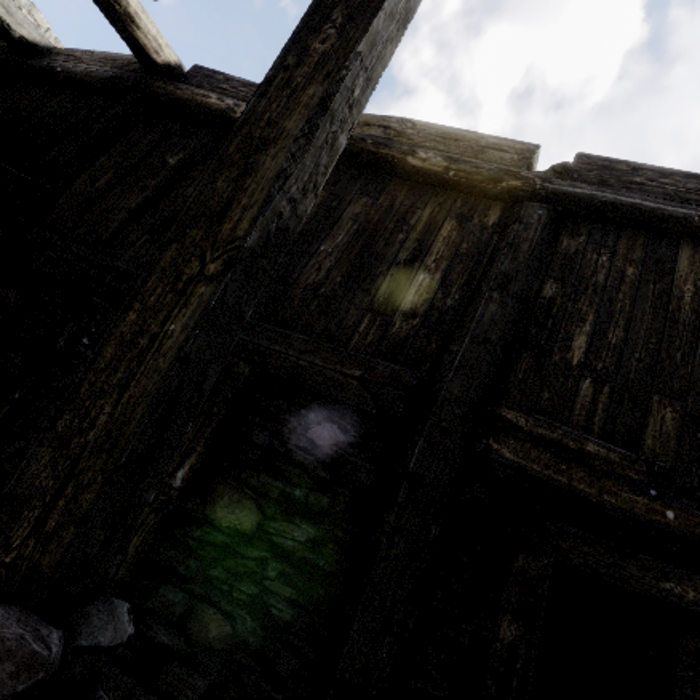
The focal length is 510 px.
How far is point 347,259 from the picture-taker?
15.1 ft

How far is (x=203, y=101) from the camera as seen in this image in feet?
19.2

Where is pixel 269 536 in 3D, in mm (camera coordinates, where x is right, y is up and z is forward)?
(-534, -1225, 3405)

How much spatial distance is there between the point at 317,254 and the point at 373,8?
2.73 meters

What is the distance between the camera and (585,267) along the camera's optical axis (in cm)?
422

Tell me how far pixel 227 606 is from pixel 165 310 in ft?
7.73

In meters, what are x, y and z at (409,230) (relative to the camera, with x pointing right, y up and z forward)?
(0.55, 1.10, 4.69)

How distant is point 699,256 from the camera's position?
4117 mm

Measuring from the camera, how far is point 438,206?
15.8 ft

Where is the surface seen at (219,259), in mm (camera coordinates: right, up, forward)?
(-428, 299, 1697)

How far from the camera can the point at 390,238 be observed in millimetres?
4656

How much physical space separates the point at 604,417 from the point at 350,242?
2.59 meters

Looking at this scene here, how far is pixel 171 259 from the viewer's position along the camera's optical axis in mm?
1718

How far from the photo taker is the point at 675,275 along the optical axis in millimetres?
4056

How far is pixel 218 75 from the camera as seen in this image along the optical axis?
20.5 feet

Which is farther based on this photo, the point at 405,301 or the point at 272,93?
the point at 405,301

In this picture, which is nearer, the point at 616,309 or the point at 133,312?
the point at 133,312

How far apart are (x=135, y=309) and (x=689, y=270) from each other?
423 centimetres

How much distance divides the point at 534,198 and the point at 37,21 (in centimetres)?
1931

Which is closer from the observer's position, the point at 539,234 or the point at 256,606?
the point at 256,606

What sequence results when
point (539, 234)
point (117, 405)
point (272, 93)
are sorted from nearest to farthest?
point (117, 405)
point (272, 93)
point (539, 234)

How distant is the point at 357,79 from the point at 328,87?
0.21 m

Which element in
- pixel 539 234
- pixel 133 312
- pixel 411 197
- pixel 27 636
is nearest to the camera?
pixel 27 636
